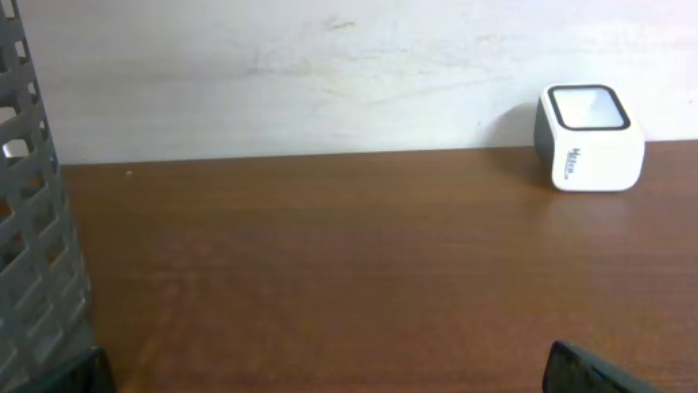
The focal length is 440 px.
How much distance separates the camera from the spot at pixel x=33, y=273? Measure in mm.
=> about 247mm
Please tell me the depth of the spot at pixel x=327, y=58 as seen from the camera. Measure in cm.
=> about 58.3cm
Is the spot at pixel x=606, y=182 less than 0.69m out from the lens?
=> yes
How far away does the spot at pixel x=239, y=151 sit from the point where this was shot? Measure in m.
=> about 0.650m
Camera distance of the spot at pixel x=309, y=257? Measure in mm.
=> about 420mm
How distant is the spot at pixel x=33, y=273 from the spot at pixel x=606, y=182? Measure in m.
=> about 0.532m
